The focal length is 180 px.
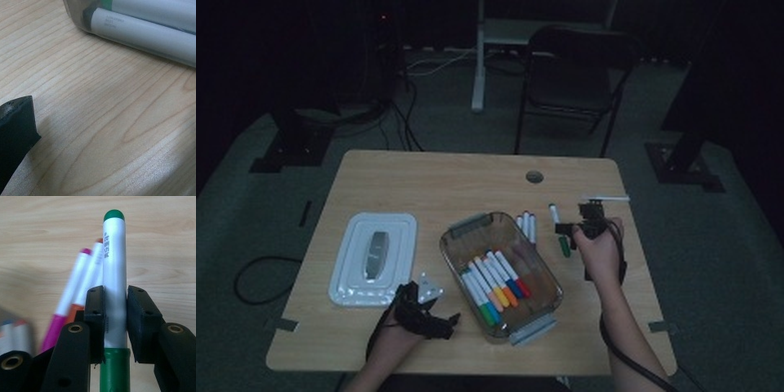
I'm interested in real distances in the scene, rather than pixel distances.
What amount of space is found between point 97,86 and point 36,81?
0.039 meters

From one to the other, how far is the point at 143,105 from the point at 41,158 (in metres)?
0.064

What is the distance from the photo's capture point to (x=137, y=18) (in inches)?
4.20

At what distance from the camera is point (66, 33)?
0.129m

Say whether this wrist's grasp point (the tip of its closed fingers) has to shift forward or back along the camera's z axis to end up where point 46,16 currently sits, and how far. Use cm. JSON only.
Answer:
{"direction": "forward", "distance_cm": 2.4}

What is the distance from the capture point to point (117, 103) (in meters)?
0.105

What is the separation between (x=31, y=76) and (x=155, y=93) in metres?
0.079

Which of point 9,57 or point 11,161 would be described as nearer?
point 11,161

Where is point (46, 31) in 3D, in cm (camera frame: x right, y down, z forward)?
(-3.7, -4.9, 13.0)

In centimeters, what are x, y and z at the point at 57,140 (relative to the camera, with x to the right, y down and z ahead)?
(-2.2, 2.3, 9.7)

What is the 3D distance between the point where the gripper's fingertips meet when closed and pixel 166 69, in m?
0.041

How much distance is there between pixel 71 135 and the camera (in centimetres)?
9.8

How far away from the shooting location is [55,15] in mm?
137

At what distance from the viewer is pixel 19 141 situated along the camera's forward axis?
0.243 feet

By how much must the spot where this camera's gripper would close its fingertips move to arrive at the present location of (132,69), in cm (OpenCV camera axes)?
(0.9, -2.6, 0.2)

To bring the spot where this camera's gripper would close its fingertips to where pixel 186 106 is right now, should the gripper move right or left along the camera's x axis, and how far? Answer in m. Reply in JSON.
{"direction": "right", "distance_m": 0.039}

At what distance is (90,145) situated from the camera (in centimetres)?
9.5

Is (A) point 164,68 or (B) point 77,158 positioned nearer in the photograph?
(B) point 77,158

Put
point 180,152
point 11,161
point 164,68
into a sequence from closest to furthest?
1. point 11,161
2. point 180,152
3. point 164,68

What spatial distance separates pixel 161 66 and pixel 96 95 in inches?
1.87

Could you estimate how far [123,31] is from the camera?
10.8cm

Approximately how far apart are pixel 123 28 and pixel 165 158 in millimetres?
78

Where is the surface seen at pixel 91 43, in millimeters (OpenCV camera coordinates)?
(-5, -38, 125)

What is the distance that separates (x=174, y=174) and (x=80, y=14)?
108mm

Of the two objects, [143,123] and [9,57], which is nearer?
[143,123]

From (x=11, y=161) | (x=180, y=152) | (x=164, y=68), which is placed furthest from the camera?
(x=164, y=68)

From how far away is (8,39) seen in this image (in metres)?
0.128
